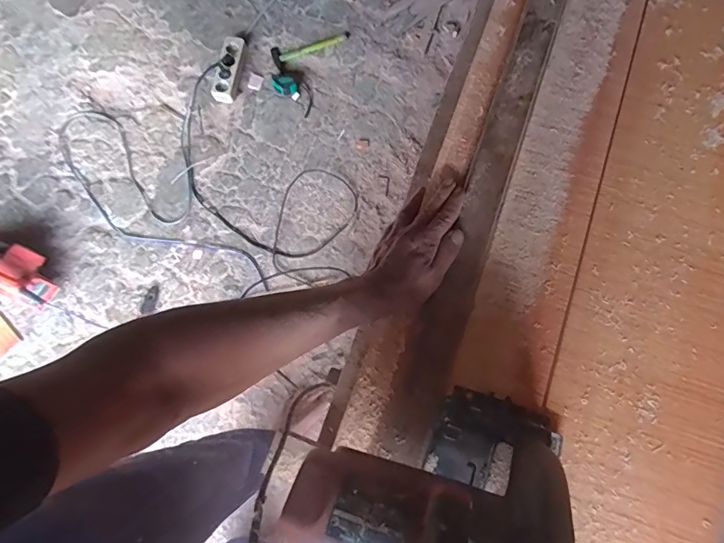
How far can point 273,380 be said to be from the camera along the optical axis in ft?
4.23

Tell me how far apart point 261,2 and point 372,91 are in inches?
18.07

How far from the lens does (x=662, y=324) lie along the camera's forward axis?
48.4 centimetres

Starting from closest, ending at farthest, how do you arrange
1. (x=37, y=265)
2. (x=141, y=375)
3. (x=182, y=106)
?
(x=141, y=375), (x=37, y=265), (x=182, y=106)

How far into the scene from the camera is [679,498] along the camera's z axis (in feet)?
1.45

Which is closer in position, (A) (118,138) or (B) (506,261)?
(B) (506,261)

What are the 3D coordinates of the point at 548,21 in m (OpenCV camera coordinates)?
(0.246, -0.328, 0.585)

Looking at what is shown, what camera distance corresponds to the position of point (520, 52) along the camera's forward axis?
22.98 inches

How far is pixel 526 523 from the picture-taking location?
338mm

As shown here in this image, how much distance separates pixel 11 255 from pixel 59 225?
0.507 ft

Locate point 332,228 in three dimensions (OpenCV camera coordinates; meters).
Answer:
(-0.076, -0.124, 1.379)

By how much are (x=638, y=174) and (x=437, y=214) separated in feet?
0.83

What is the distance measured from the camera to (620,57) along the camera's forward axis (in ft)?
1.89

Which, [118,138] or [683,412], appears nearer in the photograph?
[683,412]

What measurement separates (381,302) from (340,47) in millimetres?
1278

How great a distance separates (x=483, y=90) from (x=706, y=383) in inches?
17.23

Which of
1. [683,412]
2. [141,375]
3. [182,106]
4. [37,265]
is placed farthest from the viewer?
[182,106]

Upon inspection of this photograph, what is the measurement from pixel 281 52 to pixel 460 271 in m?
1.27

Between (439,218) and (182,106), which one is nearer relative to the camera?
(439,218)

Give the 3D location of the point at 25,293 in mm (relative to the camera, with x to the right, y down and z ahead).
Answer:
(-821, 54, 1295)

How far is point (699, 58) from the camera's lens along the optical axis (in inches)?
22.10

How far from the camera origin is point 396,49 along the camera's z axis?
1491 millimetres

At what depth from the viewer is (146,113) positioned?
1.51 meters
